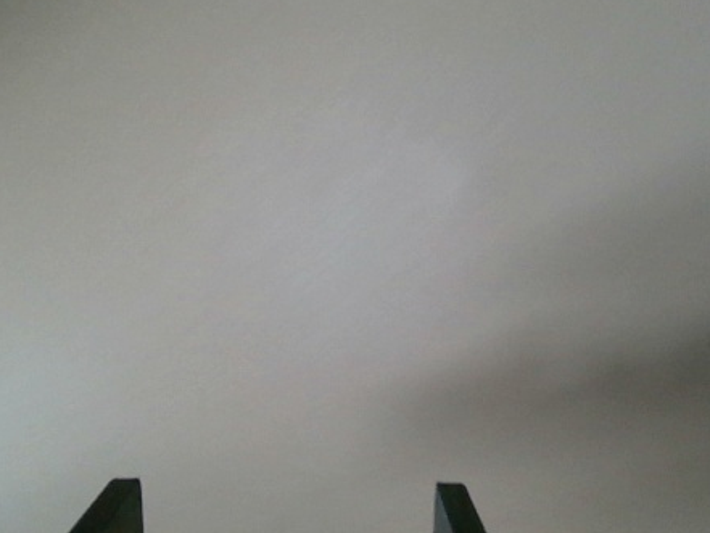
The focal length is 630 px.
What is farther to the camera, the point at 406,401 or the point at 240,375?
the point at 240,375

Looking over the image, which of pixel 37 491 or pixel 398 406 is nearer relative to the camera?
pixel 398 406

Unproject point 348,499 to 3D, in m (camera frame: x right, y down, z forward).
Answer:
(-0.003, 0.115, 0.304)

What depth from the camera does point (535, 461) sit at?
0.911 ft

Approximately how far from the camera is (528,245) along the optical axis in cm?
26.9

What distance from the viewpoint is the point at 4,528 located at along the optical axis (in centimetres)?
36.8

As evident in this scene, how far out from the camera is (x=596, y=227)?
261 millimetres

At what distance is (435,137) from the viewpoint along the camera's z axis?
275 millimetres

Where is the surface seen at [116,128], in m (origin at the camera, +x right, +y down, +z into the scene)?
(-0.123, -0.071, 0.318)

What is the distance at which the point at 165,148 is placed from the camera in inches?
12.26

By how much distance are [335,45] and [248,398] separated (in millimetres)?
175

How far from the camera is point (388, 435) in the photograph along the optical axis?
11.61 inches

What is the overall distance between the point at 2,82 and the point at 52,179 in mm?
61

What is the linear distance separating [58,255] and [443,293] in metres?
0.210

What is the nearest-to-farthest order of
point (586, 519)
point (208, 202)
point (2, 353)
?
1. point (586, 519)
2. point (208, 202)
3. point (2, 353)

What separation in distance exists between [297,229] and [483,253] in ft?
0.287

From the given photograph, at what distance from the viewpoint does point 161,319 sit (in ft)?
1.057

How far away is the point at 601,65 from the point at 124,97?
225 millimetres

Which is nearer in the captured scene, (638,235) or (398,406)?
(638,235)

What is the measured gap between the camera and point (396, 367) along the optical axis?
291mm

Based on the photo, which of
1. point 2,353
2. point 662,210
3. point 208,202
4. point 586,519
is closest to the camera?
point 662,210

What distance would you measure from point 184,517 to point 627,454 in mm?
225

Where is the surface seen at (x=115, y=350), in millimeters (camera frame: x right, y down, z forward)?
(-130, 45, 332)
